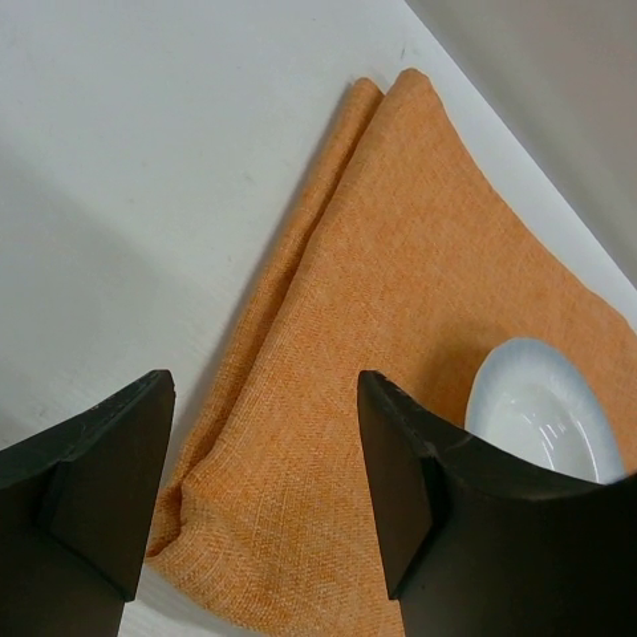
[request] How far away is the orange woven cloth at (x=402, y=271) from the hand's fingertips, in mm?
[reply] My estimate: 211 mm.
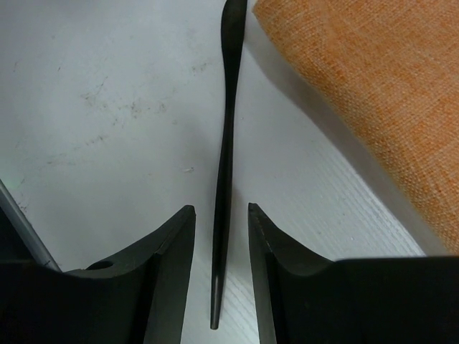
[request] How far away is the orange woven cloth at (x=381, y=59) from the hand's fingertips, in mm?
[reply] My estimate: 108 mm.
